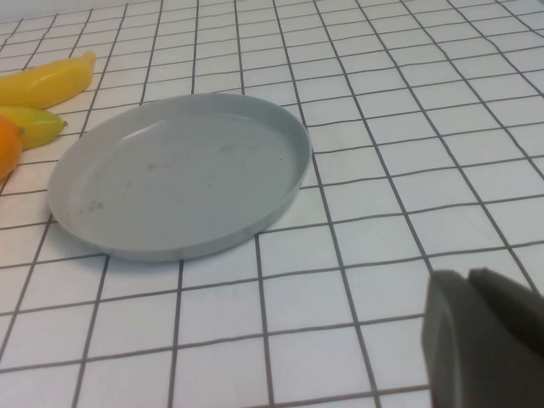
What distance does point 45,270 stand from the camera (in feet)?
1.091

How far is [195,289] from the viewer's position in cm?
30.6

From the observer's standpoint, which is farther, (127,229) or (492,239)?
(127,229)

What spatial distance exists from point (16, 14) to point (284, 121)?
1.656 feet

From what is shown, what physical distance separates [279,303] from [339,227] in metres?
0.072

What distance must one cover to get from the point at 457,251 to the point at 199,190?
7.11 inches

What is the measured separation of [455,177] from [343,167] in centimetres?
7.8

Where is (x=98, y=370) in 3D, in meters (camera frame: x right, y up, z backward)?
(-0.090, -0.081, -0.271)

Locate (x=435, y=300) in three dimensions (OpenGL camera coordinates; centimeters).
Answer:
(3.6, -1.8, -11.2)

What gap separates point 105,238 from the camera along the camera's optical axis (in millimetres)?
345

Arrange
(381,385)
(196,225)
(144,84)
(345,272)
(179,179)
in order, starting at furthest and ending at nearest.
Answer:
(144,84) → (179,179) → (196,225) → (345,272) → (381,385)

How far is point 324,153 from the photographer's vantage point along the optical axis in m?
0.398

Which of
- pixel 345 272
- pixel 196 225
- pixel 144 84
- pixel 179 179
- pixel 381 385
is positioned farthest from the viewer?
pixel 144 84

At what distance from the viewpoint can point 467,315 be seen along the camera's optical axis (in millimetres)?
93

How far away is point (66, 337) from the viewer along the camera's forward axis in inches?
11.40

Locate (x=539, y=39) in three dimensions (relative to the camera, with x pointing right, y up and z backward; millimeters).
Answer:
(262, 171, -505)

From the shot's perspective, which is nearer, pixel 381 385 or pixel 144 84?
pixel 381 385

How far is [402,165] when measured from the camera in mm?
376

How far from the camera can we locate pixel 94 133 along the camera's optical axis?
420 mm

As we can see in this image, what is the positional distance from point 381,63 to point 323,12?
0.516ft

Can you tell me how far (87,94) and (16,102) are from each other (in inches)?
2.66

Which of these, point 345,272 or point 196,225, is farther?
point 196,225

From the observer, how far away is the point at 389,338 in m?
0.266
